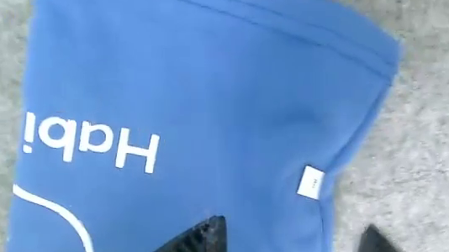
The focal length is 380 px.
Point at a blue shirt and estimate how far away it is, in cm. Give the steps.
Pixel: (187, 117)
Edges: (23, 96), (343, 165)
Size in the image = √((343 − 23)² + (165 − 96)²) = 327 px
Real size ≈ 14.6 cm
Distance from the camera = focal length × real size / size in the image = 380 × 14.6 / 327 = 17.0 cm
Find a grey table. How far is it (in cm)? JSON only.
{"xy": [446, 132], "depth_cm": 20.8}
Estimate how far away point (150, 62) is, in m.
0.16
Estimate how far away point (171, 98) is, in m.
0.17
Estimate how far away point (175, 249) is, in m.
0.11
